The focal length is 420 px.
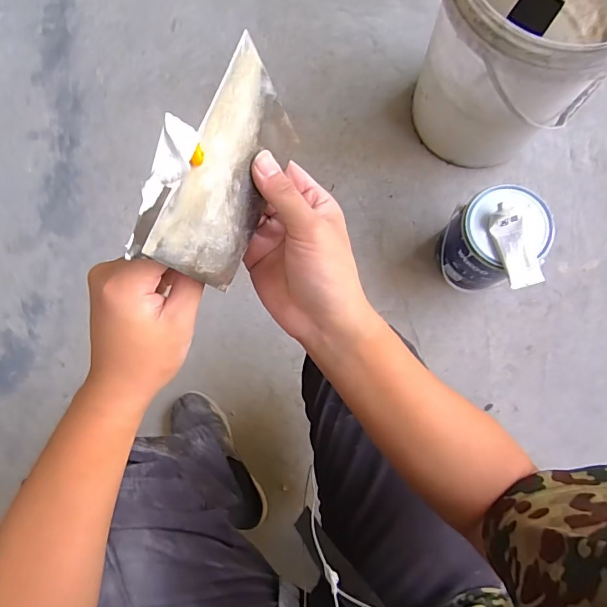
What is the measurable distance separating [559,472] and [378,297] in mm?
515

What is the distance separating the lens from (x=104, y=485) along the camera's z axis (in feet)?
0.92

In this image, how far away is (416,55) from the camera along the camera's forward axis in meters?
0.92

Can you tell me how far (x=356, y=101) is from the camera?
921 mm

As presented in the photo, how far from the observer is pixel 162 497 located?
36.1 centimetres

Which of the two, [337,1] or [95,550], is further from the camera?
[337,1]

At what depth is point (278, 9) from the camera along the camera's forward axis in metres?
0.98

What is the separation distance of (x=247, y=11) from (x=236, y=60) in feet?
2.94

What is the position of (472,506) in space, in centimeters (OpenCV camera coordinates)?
(13.8, 16.6, 34.7)

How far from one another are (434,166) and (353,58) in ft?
1.00

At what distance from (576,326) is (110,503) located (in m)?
0.87

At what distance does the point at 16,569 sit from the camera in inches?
10.27

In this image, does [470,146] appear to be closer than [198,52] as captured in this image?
Yes

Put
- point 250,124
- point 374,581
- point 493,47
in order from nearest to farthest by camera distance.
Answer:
1. point 250,124
2. point 374,581
3. point 493,47

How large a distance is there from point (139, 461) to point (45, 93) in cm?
91.9

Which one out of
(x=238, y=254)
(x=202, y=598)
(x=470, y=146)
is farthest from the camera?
(x=470, y=146)

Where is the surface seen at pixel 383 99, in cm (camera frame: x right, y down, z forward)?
(17.0, -43.6, 91.4)

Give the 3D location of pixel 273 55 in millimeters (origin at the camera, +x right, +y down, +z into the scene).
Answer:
(-70, -565, 968)

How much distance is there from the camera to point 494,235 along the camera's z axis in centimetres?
69.8

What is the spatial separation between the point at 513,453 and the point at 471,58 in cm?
58.4

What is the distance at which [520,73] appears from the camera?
0.61 meters

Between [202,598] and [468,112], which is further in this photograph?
[468,112]

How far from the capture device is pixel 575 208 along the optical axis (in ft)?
2.88
